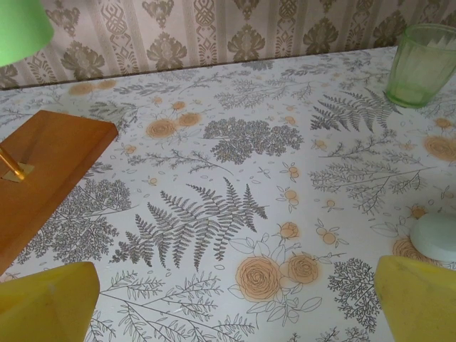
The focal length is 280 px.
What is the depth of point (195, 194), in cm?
30.8
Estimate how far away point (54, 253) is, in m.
0.265
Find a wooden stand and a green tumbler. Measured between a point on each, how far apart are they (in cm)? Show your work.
Wooden stand: at (60, 144), depth ≈ 34.2 cm
Green tumbler: at (425, 60), depth ≈ 34.7 cm
Gap in the image plane ≈ 46.9 cm
Depth gap = 34.7 - 34.2 = 0.5 cm
Distance = √(gap in the image plane² + depth gap²) = √(46.9² + 0.5²) = 46.9 cm
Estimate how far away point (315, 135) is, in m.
0.369
